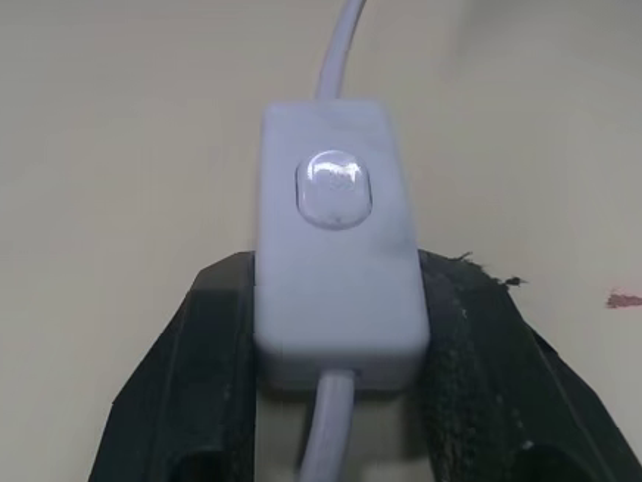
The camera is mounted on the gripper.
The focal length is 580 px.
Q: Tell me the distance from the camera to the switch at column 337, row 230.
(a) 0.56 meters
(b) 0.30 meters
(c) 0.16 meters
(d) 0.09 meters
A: (d) 0.09 meters
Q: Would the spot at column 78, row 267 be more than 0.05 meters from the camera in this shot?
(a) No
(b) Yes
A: (b) Yes
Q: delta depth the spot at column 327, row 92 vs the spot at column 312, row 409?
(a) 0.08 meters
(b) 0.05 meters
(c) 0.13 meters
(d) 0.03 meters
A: (b) 0.05 meters
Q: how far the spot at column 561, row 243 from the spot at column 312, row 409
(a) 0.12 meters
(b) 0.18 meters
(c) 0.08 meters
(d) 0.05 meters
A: (d) 0.05 meters
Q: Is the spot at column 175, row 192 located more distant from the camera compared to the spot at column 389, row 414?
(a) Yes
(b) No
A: (a) Yes
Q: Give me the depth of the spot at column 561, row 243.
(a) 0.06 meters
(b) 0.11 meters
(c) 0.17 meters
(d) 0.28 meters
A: (b) 0.11 meters
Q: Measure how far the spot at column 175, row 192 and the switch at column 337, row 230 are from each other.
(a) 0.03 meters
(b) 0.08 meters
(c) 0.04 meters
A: (c) 0.04 meters
